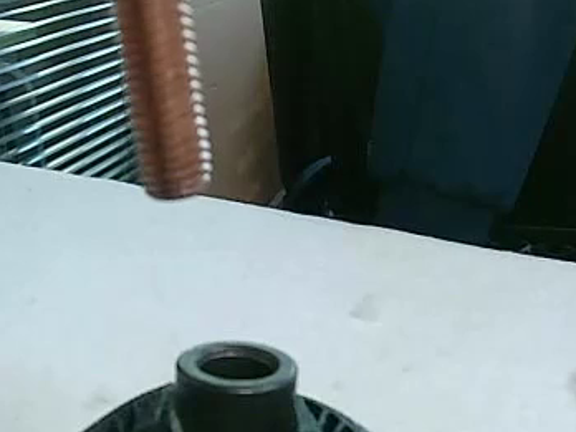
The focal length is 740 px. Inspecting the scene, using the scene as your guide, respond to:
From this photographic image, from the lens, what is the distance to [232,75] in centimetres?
143.0

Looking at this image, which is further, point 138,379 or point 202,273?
point 202,273

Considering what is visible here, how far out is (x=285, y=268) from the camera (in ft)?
1.480

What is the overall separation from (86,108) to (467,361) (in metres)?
0.910

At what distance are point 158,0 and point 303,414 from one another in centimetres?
7.4

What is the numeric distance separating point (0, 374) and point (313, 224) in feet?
0.759

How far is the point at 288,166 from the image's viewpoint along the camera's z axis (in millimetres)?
1726

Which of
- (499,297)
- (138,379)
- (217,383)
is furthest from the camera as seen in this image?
(499,297)

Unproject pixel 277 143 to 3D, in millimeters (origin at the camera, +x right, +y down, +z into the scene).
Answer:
(-24, -158, 1653)

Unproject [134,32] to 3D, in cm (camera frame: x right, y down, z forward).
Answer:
(-1.8, -2.2, 9.1)

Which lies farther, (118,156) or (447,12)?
(118,156)

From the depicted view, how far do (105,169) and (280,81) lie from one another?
0.563 m

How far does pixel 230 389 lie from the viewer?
0.116 meters

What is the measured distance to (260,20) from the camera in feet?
4.979

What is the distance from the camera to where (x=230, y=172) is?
4.789ft

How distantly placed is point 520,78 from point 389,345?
204mm

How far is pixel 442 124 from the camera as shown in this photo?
0.497m

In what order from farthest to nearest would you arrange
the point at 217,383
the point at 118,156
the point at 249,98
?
1. the point at 249,98
2. the point at 118,156
3. the point at 217,383

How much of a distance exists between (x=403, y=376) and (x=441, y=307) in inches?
2.77

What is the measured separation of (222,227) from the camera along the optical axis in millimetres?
503

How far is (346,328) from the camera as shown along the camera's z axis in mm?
391

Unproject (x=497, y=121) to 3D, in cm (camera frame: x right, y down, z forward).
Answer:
(13.3, -5.9, 48.7)

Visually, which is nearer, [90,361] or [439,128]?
[90,361]
